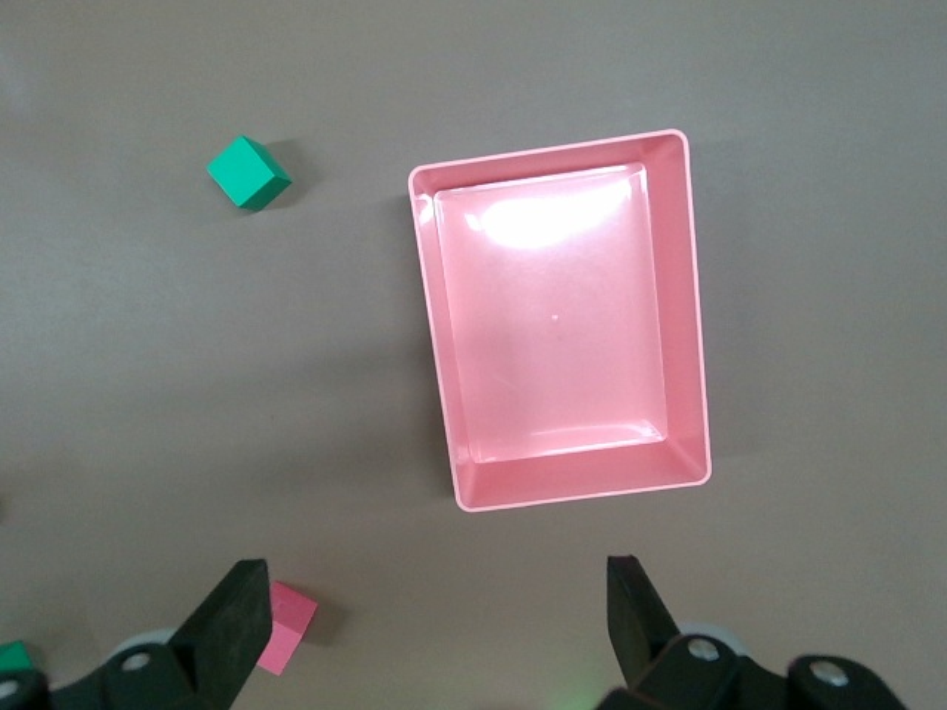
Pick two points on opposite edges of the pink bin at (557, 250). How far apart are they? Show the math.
Actual size ~ 32.5 cm
Edge pixels: (546, 149), (595, 496)
Size in pixels = sqrt((595 - 546)**2 + (496 - 149)**2) = 350 px
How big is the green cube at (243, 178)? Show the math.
Actual size ~ 5.8 cm
Edge pixels: (226, 194), (270, 155)
Size in pixels = sqrt((270 - 226)**2 + (194 - 155)**2) = 59 px
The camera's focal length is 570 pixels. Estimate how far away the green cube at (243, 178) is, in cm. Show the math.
Distance from the camera = focal length * actual size / size in pixels = 570 * 5.8 / 59 = 56.0 cm
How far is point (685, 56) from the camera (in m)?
0.56
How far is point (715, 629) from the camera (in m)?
0.67
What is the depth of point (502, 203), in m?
0.59
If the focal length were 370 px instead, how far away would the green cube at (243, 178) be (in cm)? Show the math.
Distance from the camera = focal length * actual size / size in pixels = 370 * 5.8 / 59 = 36.4 cm
